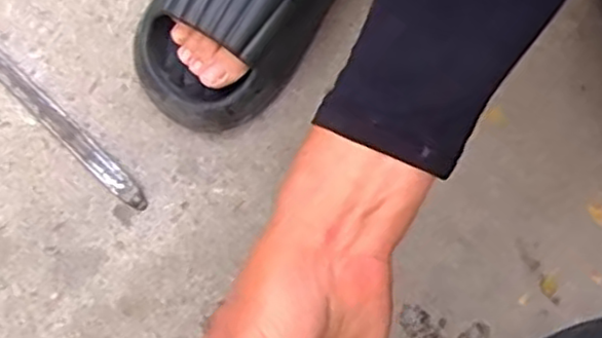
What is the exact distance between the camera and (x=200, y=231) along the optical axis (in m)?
0.558

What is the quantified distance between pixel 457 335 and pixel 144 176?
0.888ft

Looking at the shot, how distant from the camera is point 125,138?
1.865 ft

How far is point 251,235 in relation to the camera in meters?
0.559

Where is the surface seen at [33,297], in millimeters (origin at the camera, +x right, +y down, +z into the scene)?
(-204, 98, 531)

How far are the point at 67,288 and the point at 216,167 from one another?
148 mm

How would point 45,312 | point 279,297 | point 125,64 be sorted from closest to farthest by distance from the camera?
point 279,297
point 45,312
point 125,64

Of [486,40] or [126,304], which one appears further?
[126,304]

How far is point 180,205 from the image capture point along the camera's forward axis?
1.839ft

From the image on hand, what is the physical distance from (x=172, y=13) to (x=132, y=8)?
0.215 ft

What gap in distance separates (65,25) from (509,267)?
408mm

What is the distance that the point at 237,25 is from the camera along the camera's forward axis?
0.533m

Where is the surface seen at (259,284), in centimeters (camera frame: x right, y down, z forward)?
(-1.8, 5.0, 31.1)

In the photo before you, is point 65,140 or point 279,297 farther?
point 65,140

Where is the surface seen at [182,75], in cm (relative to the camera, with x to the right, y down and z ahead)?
(-9.4, -7.4, 56.4)

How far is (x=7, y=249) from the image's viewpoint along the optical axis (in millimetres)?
539

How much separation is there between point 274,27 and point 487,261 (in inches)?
9.59

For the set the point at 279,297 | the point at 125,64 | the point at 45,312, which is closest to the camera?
the point at 279,297

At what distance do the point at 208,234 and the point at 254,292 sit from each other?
0.829 ft

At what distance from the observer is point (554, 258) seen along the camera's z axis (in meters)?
0.570

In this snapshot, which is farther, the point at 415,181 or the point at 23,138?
the point at 23,138

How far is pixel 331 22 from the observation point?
1.984ft

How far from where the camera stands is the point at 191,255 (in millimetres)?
553
